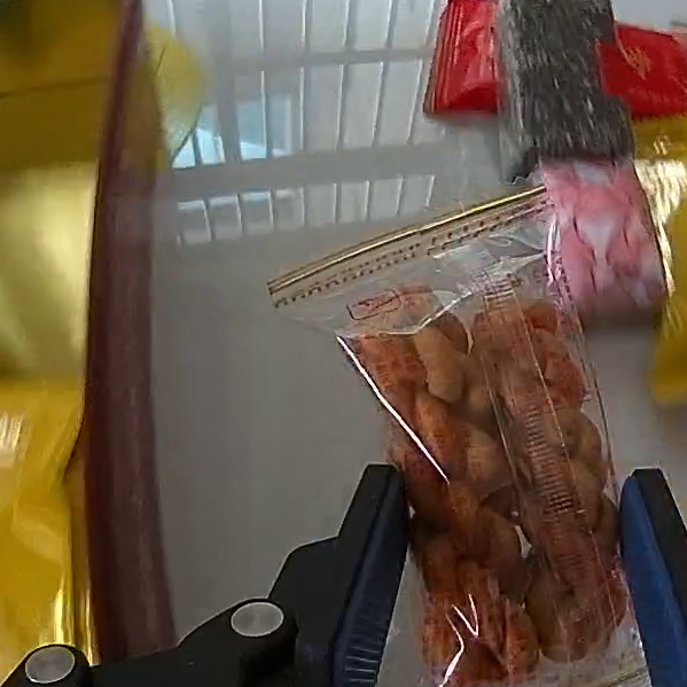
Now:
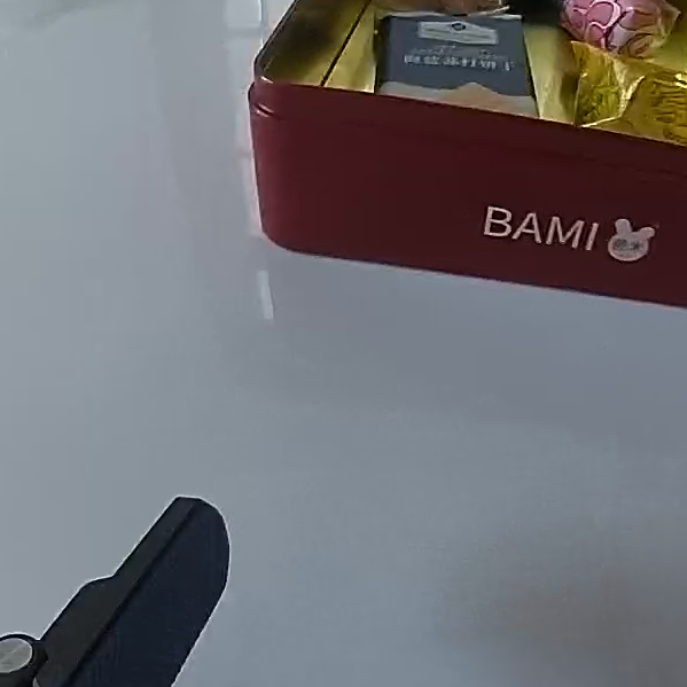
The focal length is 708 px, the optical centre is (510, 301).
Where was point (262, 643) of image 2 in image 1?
out of view
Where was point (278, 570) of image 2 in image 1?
out of view
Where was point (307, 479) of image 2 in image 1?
out of view
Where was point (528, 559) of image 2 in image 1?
out of view
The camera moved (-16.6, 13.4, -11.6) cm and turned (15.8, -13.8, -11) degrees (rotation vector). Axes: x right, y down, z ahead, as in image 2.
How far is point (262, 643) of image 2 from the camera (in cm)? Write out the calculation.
Same point in image 1: out of view, so can't triangulate
Depth ≈ 12.0 cm
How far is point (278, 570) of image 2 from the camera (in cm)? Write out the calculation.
Same point in image 1: out of view, so can't triangulate
Depth ≈ 13.1 cm
